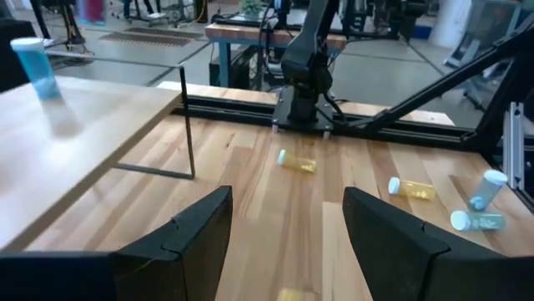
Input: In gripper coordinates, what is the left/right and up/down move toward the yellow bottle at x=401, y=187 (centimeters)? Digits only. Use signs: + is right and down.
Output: (19.6, 13.9)
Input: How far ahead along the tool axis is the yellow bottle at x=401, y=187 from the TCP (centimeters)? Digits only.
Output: 28.0
